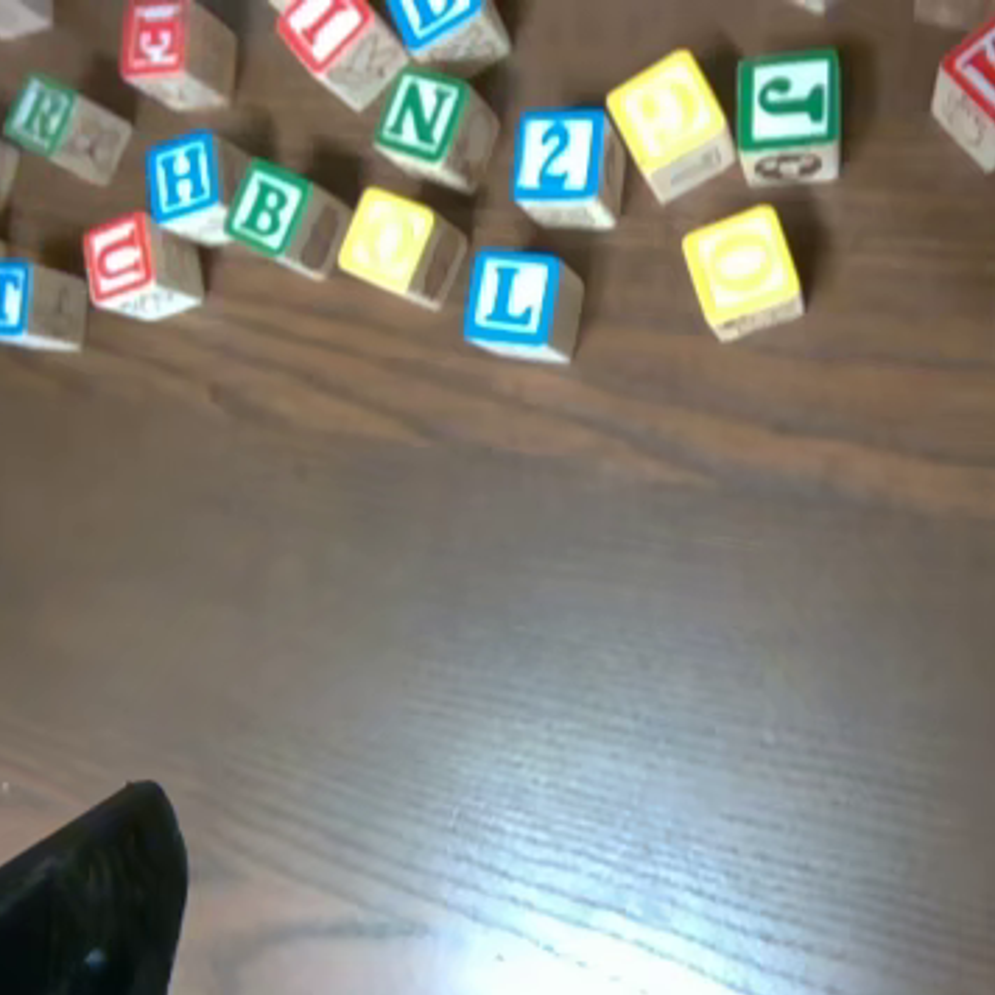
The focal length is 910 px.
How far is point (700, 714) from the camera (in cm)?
30.5
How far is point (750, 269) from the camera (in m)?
0.276
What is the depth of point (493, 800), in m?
0.326
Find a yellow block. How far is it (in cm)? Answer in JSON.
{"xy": [666, 107], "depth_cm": 28.4}
